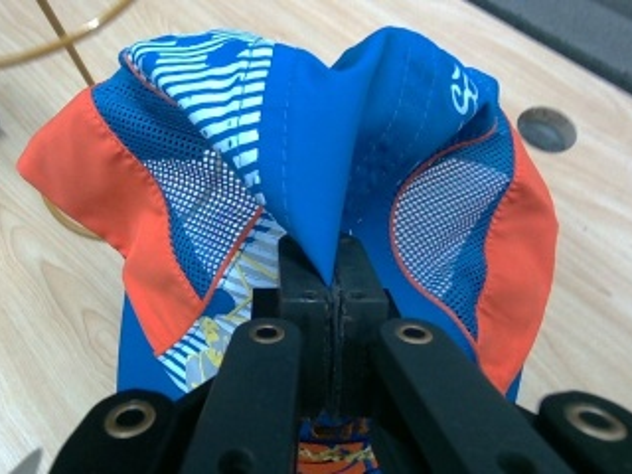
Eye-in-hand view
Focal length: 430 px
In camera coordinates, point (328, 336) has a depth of 83 millimetres.
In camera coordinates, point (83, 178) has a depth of 128 millimetres.
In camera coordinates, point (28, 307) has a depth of 297 millimetres.
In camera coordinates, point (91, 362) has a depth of 284 millimetres.
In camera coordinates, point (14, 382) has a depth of 275 millimetres.
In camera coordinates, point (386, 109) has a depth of 107 millimetres.
